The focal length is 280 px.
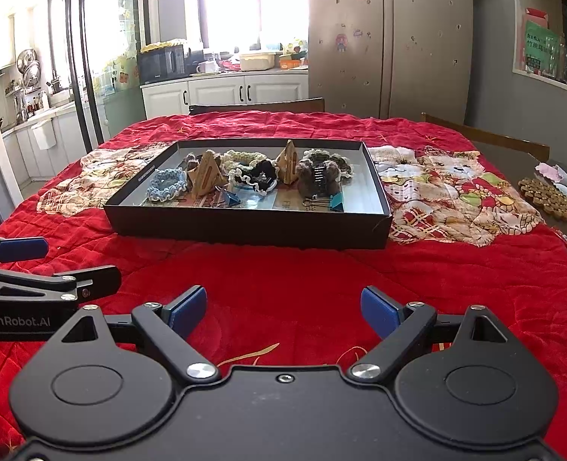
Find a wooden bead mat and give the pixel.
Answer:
(547,198)

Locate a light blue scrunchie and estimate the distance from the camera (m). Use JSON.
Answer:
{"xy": [167, 184], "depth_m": 0.367}

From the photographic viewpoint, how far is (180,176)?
14.61 inches

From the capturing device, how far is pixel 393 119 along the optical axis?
0.631 m

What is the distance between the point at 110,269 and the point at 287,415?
15.0 centimetres

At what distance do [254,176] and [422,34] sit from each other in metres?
1.360

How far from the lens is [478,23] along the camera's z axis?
3.036 ft

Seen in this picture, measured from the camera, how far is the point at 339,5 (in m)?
1.045

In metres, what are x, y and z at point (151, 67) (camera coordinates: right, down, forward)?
(-1.032, -1.260, 1.743)

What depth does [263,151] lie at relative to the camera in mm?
435

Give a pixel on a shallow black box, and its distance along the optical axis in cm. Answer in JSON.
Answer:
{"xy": [248, 230], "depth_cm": 27.2}

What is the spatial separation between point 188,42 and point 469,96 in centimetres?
200.2

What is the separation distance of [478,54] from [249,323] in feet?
5.581

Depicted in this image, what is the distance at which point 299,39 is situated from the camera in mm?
1666

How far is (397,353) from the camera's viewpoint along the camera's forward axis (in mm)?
63

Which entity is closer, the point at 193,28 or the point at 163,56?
the point at 163,56

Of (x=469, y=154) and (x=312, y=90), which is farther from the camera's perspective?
(x=312, y=90)

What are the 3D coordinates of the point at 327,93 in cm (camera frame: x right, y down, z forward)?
(23.4, -72.1, 134.8)

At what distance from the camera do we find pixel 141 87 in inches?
71.45

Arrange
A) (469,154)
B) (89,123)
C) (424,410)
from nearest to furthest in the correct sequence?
(424,410), (469,154), (89,123)
